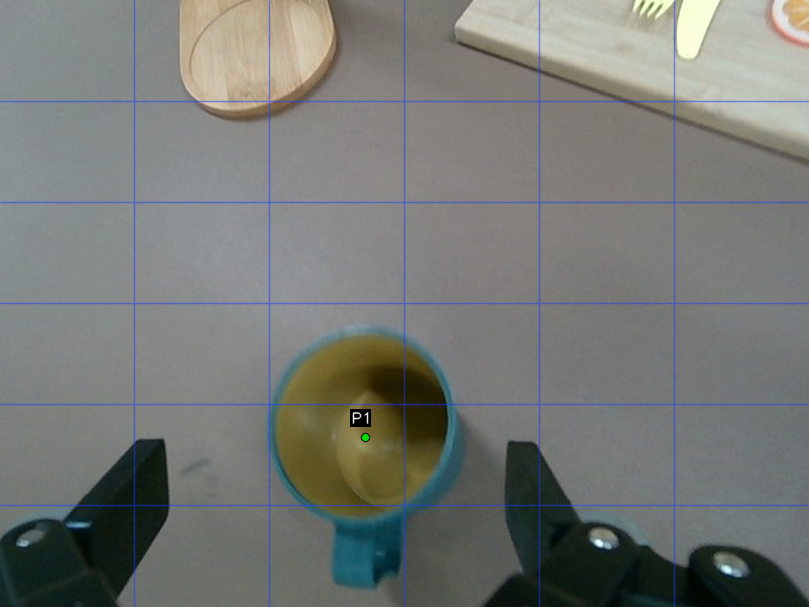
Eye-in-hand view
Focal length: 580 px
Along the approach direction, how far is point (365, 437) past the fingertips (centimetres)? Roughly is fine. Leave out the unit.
16
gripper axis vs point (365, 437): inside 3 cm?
nope
